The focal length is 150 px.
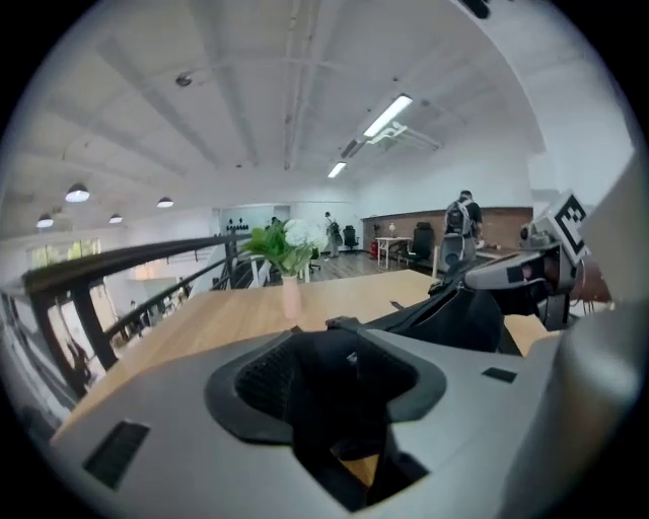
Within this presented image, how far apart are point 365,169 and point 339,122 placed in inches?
83.84

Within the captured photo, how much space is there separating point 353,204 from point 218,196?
193.51 inches

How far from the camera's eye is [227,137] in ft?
9.441

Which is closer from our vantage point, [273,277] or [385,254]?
[273,277]

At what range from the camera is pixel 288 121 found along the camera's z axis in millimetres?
2524

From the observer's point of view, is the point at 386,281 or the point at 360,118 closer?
the point at 386,281

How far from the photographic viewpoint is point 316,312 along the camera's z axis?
1.541 ft

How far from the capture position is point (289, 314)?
43.7 cm

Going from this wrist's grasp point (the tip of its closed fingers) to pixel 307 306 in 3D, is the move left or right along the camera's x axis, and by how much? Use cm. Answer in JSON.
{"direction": "left", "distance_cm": 6.5}

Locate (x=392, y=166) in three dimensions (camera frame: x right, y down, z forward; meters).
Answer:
(1.881, -2.512, 3.638)

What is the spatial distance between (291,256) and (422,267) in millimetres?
3443

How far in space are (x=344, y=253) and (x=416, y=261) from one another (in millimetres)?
2755

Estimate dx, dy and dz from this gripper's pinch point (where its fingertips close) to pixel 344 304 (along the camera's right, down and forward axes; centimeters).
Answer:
(6.0, 10.8, 40.2)

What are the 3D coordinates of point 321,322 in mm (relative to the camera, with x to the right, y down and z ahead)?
(-7, 185, 415)

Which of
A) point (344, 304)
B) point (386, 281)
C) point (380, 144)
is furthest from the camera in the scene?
point (380, 144)

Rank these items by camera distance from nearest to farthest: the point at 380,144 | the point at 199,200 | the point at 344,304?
1. the point at 344,304
2. the point at 380,144
3. the point at 199,200

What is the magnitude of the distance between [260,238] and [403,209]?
13.137ft

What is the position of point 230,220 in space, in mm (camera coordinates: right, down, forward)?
(-3556, -1426, 5201)

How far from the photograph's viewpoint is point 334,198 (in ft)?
17.726

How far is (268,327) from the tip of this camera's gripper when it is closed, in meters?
0.355

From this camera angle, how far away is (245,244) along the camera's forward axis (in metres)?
0.352

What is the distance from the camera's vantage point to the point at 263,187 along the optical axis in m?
5.004

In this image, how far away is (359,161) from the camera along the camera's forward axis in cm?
405.0

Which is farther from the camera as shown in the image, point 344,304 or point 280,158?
point 280,158

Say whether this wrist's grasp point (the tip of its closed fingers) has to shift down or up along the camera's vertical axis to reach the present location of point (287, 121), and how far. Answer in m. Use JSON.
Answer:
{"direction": "up", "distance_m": 2.925}

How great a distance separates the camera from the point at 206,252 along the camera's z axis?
4.207 meters

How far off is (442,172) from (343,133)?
2427mm
